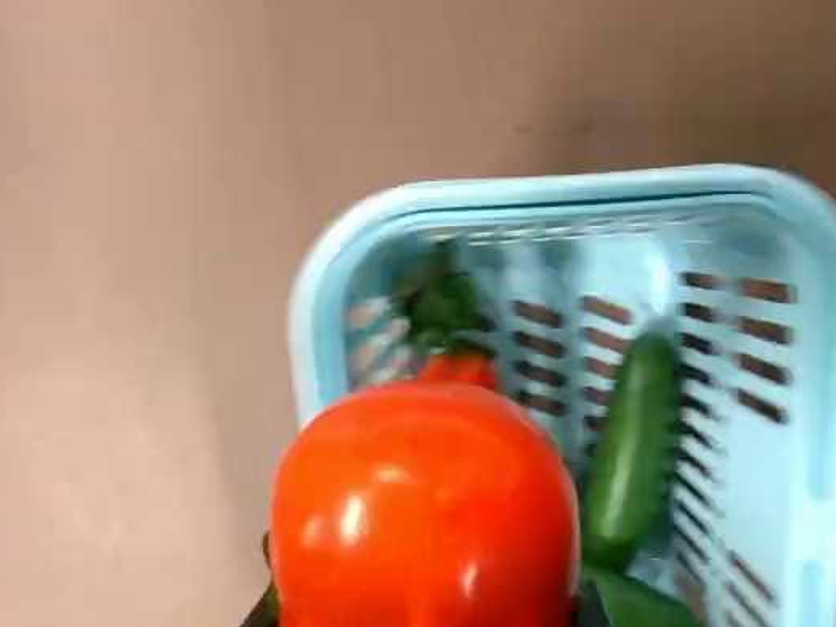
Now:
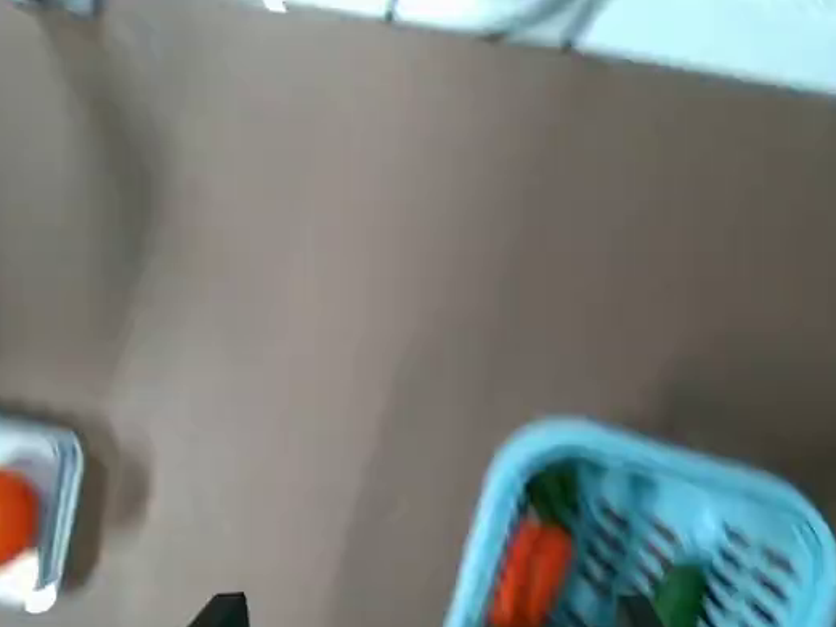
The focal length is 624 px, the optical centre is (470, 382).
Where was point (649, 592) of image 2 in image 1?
[610, 388]
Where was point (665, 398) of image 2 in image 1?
[553, 128]
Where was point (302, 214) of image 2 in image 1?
out of view
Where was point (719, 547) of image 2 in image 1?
[684, 305]
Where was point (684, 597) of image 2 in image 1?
[654, 383]
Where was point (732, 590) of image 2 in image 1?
[714, 354]
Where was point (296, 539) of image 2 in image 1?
[156, 489]
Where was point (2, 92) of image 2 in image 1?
out of view
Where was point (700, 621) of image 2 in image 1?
[684, 409]
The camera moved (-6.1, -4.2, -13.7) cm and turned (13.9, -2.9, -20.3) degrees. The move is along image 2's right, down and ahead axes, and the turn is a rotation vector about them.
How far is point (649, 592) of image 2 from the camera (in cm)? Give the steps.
Same point in image 1: (610, 388)
Lens distortion: small
Corrected for the turn = (610, 388) rotated by (-13.9, 2.9, 20.3) degrees = (611, 598)
Parallax in x = 611 − 649 = -38 px
Pixels from centre = 611 − 470 = 141 px
Depth = (focal length × move right − pixels from centre × move ahead) ÷ parallax = (624 × (-6.1) − 141 × (-13.7)) ÷ (-38) = (-3806.4 − (-1931.7)) ÷ (-38) = -1874.7 ÷ (-38) = 49.3 cm
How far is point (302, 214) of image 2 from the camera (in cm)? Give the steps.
Same point in image 1: out of view, so can't triangulate
Estimated depth ≈ 52.5 cm
